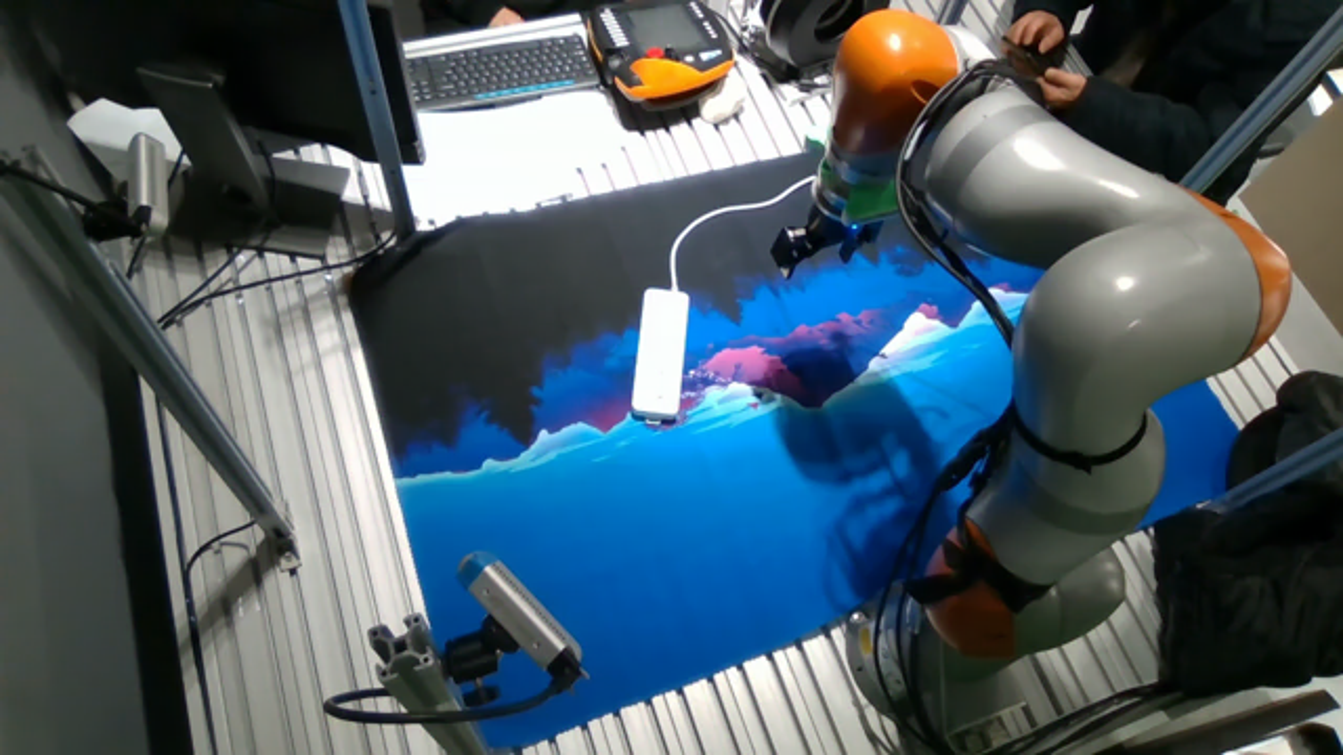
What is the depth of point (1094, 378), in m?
0.72
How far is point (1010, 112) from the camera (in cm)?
86.0
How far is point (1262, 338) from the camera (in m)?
0.73
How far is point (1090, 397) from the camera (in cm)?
73.2
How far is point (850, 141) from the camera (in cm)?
105.2
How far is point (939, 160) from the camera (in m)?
0.89
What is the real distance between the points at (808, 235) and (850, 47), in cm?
30.6
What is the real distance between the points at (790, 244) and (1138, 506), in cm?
55.3
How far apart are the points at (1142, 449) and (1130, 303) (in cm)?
16.4
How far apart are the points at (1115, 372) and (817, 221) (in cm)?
56.2
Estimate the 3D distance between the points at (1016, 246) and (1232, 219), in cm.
16.7
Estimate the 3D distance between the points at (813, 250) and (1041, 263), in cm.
43.7
